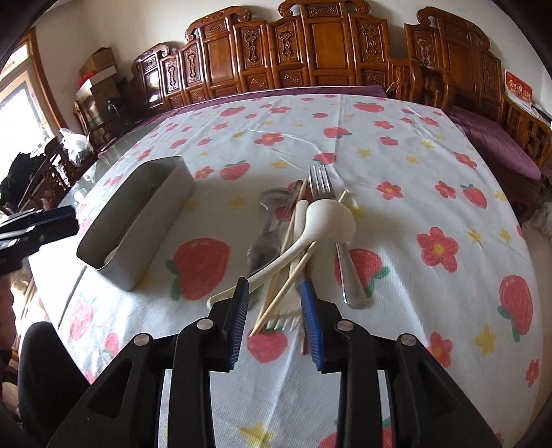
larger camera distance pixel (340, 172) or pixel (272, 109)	pixel (272, 109)
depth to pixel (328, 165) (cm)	29
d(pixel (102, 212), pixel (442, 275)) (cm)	45
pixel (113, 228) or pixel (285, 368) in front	pixel (285, 368)
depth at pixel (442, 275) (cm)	16
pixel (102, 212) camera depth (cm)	25
